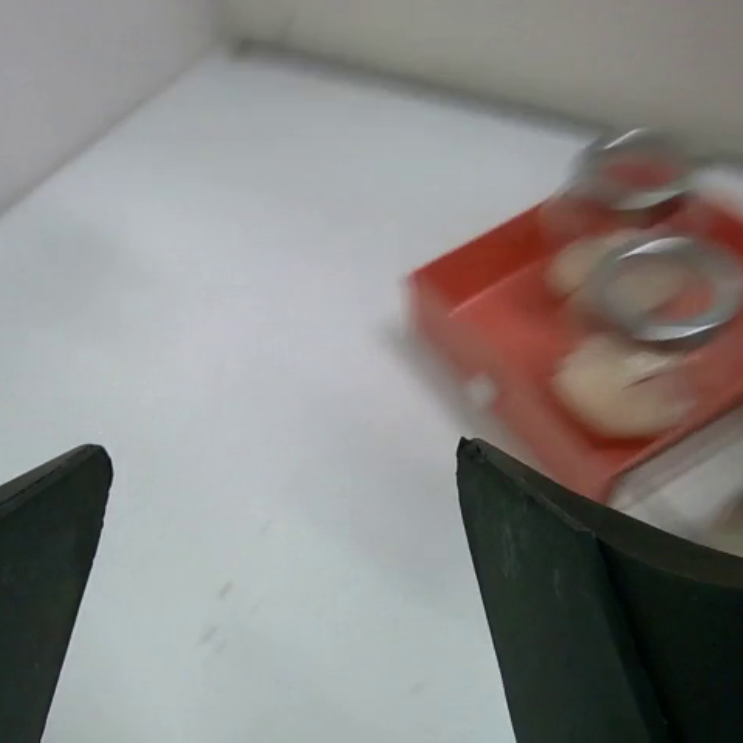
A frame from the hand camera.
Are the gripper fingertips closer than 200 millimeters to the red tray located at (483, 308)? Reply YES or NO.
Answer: NO
